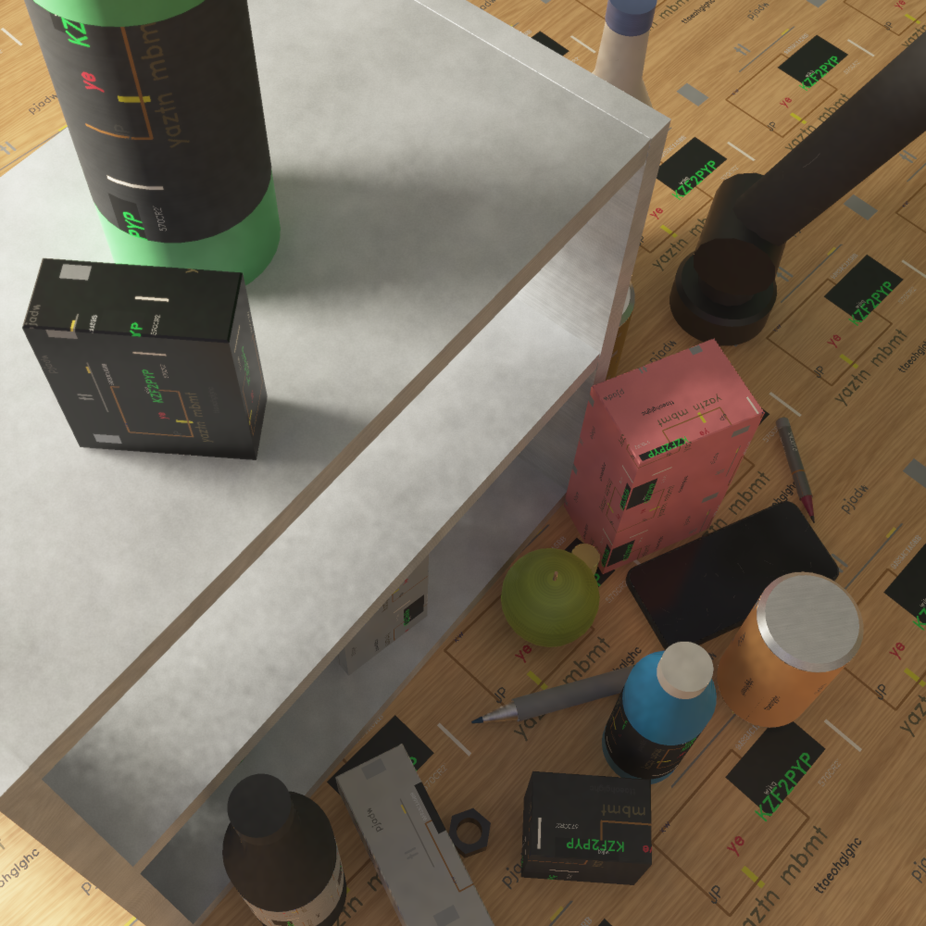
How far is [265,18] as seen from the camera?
0.616 m

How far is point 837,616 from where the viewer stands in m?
0.749

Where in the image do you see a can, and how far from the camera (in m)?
(789, 648), 0.737 m

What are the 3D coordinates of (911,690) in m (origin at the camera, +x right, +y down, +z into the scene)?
(0.316, 0.160, 0.855)

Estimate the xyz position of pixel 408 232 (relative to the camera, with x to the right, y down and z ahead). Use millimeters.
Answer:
(-25, -104, 552)

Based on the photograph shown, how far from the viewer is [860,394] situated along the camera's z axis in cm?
97.5

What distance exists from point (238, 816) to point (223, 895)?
23.0 cm

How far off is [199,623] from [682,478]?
1.082ft

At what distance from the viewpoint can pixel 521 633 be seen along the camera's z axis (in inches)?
32.77

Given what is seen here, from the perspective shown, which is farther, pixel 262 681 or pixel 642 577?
pixel 642 577

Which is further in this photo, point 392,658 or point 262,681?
point 392,658

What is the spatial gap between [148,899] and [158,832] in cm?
6.6

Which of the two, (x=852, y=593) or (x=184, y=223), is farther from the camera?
(x=852, y=593)

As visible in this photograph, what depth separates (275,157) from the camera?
0.571 metres

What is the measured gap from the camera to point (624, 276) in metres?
0.687

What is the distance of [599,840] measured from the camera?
72.9cm

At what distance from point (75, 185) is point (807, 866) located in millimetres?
609

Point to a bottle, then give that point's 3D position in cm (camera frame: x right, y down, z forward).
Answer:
(660, 712), at (11.6, 14.6, 71.1)

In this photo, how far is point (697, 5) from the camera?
1.189 metres
